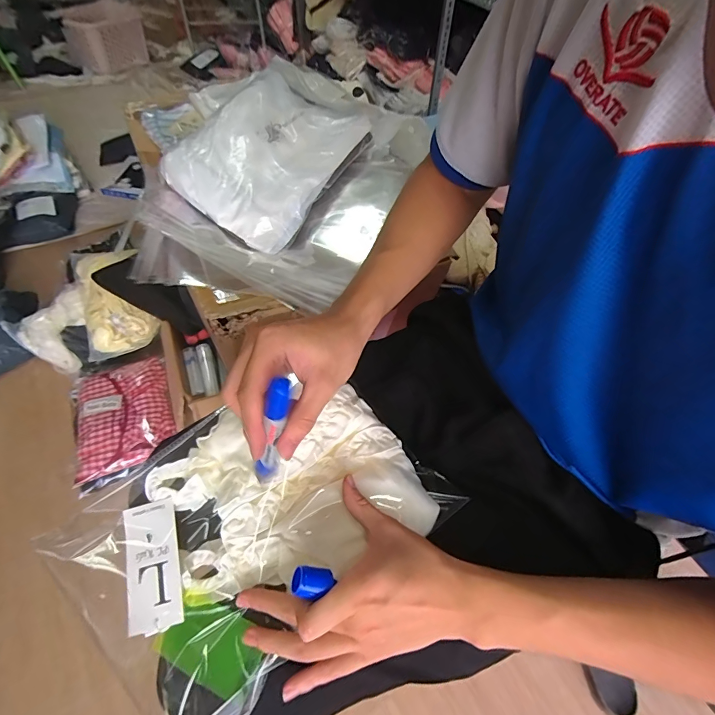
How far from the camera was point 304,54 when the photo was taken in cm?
220.6

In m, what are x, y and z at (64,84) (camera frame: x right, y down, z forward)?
(-1.547, -1.440, 2.026)

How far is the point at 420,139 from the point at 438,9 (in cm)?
117.1

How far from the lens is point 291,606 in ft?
0.959

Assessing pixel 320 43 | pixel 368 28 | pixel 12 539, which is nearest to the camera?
pixel 12 539

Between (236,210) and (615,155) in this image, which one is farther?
(236,210)

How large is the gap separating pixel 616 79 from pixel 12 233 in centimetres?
169.2

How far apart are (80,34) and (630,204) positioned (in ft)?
9.492

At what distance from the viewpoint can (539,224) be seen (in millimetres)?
273

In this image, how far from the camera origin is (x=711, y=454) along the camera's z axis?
8.40 inches

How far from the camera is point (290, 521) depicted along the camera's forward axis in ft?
1.108

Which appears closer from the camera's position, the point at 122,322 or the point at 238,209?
the point at 238,209

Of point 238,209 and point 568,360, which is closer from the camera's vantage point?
point 568,360

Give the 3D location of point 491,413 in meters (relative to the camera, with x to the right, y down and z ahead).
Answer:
(0.130, 0.054, 0.373)

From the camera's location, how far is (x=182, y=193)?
0.612 metres

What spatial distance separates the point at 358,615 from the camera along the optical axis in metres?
0.267

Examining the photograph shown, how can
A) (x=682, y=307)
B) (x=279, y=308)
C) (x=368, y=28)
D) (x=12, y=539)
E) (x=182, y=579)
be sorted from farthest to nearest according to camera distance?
(x=368, y=28) > (x=12, y=539) > (x=279, y=308) > (x=182, y=579) > (x=682, y=307)

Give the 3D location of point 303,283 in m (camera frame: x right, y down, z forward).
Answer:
(-0.080, -0.110, 0.571)

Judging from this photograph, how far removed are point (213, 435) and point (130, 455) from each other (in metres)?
0.629

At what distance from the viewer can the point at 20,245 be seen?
129.7cm

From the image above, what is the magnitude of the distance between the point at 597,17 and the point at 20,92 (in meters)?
2.751

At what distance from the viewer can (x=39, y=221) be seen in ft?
4.338

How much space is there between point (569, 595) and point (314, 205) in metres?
0.592
